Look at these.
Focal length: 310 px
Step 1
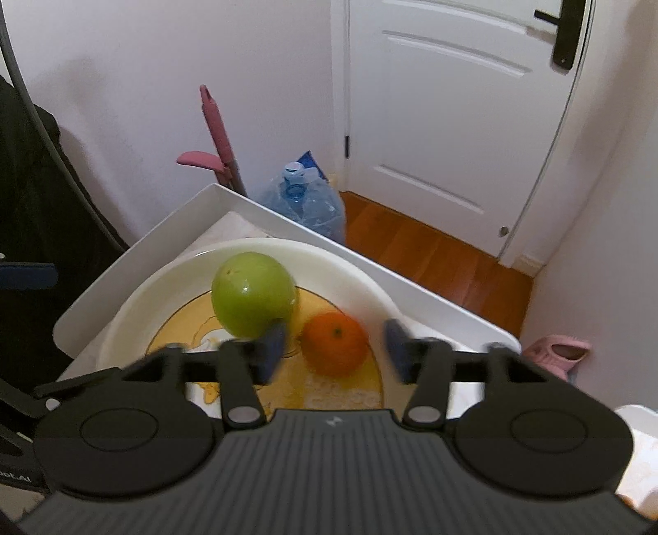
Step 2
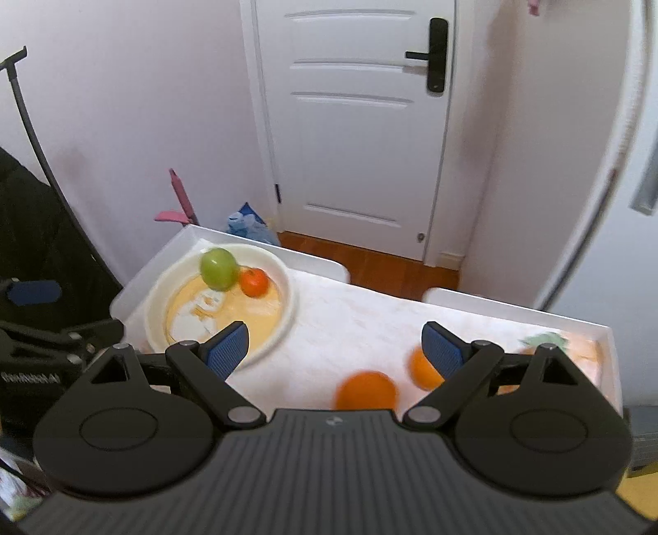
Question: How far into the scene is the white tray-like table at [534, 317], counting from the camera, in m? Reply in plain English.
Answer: It's 0.322 meters away.

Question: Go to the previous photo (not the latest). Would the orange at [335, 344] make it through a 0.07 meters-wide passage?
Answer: yes

